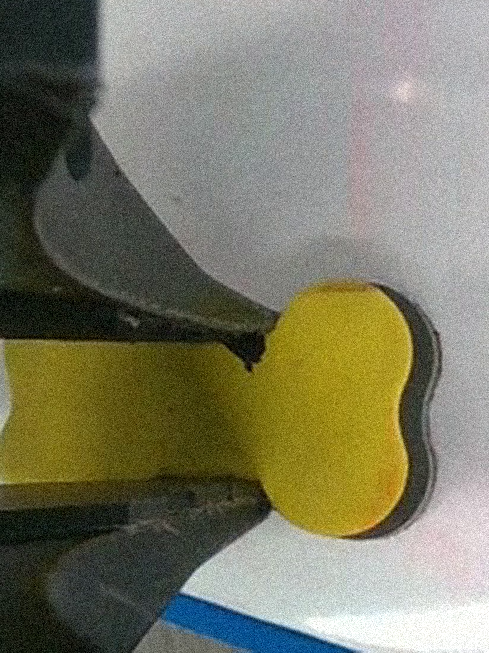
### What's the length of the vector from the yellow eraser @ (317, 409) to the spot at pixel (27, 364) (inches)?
2.0 inches

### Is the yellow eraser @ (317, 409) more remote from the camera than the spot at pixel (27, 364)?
no

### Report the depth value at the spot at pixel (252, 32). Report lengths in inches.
6.9 inches

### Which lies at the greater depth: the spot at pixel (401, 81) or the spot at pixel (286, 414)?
the spot at pixel (401, 81)

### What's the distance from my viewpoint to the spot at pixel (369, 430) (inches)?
5.1 inches

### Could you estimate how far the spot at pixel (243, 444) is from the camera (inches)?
5.4 inches

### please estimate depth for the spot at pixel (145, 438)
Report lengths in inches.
5.7 inches

